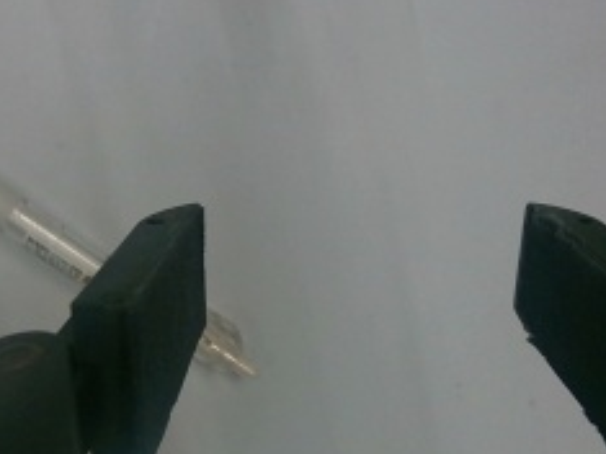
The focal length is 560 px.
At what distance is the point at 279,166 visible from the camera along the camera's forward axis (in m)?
0.209

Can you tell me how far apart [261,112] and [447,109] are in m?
0.089

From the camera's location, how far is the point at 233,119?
0.654ft

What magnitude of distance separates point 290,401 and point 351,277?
0.175ft

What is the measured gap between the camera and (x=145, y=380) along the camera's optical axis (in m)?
0.072

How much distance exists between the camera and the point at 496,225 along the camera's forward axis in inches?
10.34

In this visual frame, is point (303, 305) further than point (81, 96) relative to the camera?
Yes

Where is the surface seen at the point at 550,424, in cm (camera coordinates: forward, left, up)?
(28.8, -12.7, -10.1)

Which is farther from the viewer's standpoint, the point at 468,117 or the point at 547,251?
the point at 468,117

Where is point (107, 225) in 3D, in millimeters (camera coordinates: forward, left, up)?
(181, 63, 0)

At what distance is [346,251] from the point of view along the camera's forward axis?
22.4 cm

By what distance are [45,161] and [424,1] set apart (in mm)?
165

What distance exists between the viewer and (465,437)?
261 mm

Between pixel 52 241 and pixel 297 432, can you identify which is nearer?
pixel 52 241

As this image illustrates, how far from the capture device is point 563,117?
28.1 centimetres

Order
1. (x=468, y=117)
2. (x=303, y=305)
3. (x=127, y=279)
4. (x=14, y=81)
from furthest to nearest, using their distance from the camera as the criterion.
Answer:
(x=468, y=117), (x=303, y=305), (x=14, y=81), (x=127, y=279)

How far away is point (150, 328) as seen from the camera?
0.074m

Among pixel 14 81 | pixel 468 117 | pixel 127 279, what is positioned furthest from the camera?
pixel 468 117

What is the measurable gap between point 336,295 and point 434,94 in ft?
0.319

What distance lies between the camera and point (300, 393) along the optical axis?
0.218m

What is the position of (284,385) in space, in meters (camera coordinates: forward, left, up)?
(0.215, 0.007, -0.060)

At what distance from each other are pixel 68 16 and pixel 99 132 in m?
0.037

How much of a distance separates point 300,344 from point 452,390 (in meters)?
0.084
